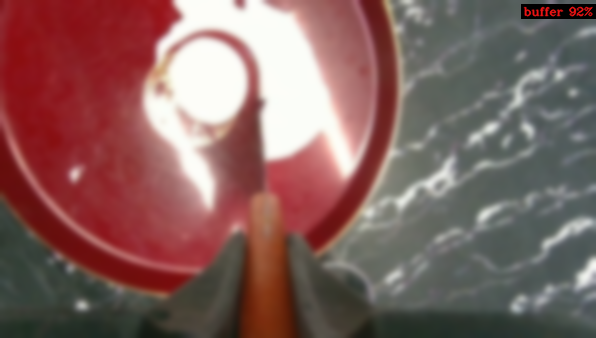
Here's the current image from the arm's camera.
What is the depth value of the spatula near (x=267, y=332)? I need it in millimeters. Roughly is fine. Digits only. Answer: 93
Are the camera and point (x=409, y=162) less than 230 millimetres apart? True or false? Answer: false
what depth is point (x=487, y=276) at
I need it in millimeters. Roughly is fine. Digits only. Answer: 373
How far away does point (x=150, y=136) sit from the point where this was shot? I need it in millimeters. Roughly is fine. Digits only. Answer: 299
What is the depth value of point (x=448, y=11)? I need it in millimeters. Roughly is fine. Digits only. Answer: 323
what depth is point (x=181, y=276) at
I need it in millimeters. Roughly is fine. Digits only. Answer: 319
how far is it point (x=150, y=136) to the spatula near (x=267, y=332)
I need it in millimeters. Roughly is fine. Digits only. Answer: 239
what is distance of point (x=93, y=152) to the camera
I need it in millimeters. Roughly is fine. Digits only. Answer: 295
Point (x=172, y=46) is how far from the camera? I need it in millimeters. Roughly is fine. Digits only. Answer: 289
